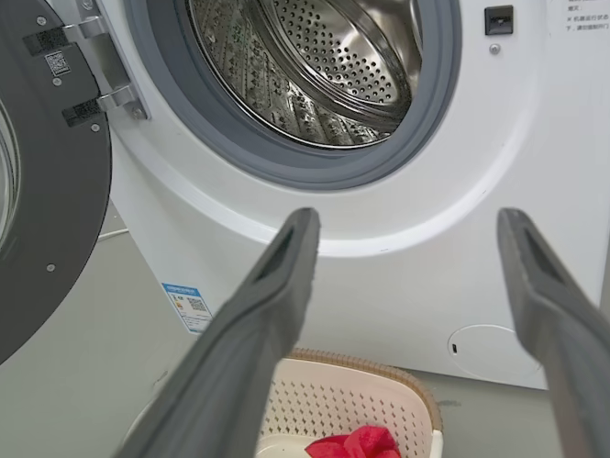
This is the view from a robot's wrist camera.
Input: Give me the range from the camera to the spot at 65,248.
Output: 0.540 metres
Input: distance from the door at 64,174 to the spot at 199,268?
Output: 0.220 metres
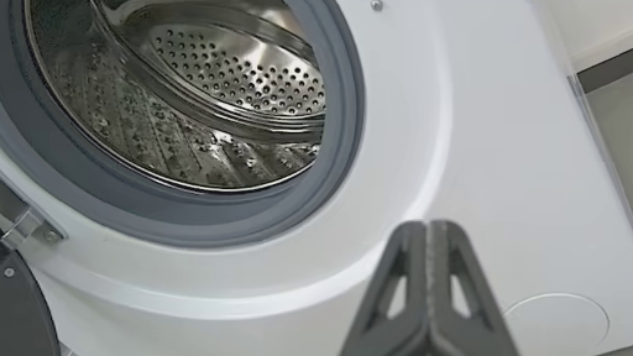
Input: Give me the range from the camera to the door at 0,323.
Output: 0.594 metres
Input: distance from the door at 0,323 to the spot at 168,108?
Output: 0.388 metres
